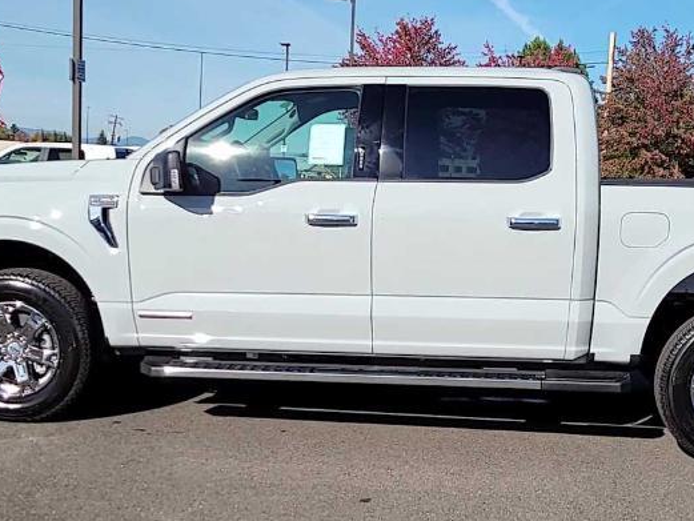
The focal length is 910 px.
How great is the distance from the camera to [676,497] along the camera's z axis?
4.27 metres

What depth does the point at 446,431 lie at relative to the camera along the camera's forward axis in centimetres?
540

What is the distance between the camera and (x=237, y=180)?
5253mm

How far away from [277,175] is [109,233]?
99 centimetres

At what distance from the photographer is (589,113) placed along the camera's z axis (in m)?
4.97

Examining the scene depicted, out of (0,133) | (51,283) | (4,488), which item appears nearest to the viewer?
(4,488)

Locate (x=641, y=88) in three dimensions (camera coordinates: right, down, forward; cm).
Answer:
(721, -423, 2185)

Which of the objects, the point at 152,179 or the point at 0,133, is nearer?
the point at 152,179

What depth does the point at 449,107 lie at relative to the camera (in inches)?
201

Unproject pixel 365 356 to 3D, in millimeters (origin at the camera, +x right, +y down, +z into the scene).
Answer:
(109, 536, 5118)

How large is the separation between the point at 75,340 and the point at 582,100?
3153 millimetres

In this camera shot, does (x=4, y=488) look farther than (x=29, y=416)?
No

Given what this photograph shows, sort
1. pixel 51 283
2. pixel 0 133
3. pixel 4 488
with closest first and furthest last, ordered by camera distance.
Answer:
pixel 4 488 < pixel 51 283 < pixel 0 133

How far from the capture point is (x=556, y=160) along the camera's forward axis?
191 inches

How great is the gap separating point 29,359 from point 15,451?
676 mm

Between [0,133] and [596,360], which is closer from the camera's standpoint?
[596,360]

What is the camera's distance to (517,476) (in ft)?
15.0

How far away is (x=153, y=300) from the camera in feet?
17.4

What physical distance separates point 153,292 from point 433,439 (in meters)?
1.78

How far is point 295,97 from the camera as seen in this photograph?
5.28 meters

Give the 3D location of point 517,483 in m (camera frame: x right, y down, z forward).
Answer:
(0.85, 1.12, 4.48)

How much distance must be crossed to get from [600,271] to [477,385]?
91 cm

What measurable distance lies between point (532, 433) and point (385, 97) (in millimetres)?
2132
